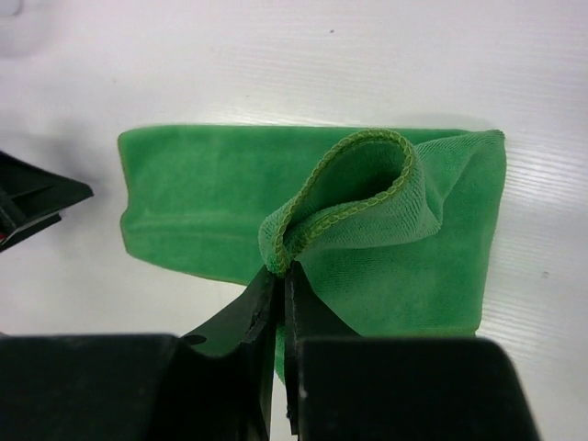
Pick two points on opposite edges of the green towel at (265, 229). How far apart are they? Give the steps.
Physical size ≈ 35.6 cm
Edges: (121, 227), (493, 234)
Size in pixels = √((493 - 121)² + (234 - 227)²) = 372 px
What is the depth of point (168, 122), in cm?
36.0
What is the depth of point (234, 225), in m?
0.340
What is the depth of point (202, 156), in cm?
34.4
